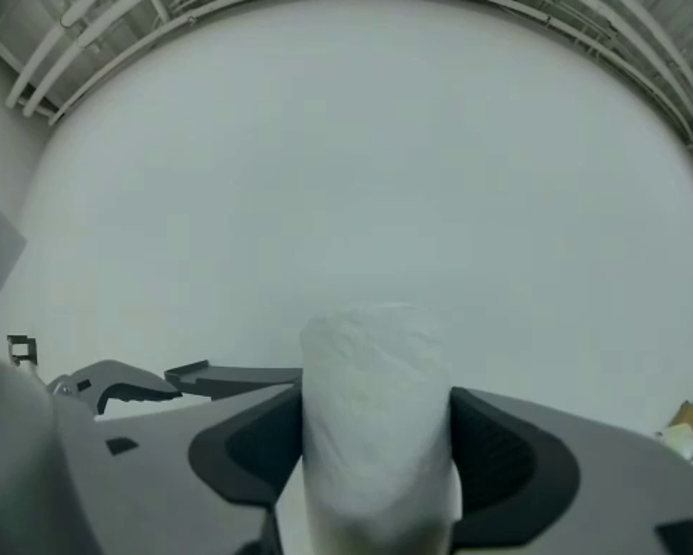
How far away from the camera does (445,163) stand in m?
0.309

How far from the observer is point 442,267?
0.296 metres

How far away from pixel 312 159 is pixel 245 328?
292 mm

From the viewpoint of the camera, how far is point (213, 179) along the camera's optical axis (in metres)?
0.359

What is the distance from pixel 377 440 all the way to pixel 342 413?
0.053 ft

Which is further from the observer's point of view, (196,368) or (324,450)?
(196,368)

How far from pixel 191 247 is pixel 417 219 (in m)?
0.381

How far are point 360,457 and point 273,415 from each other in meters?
0.035

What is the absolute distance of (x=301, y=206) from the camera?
1.091ft

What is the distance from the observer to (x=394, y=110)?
33.2cm

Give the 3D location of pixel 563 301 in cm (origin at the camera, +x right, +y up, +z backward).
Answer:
(37.9, -4.1, -26.5)

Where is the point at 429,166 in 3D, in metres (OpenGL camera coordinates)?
(0.132, 0.184, -0.312)

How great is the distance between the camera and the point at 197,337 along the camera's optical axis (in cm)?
30.8

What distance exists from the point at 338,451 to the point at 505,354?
0.320 m

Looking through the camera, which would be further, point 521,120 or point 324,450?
point 521,120

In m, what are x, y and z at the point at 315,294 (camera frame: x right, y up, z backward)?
(-0.044, -0.024, -0.304)

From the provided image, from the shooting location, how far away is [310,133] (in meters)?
0.349

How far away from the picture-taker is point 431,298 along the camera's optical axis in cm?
29.0

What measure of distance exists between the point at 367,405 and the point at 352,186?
1.057 feet

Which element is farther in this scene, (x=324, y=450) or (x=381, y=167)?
(x=381, y=167)

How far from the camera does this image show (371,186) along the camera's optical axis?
12.80 inches
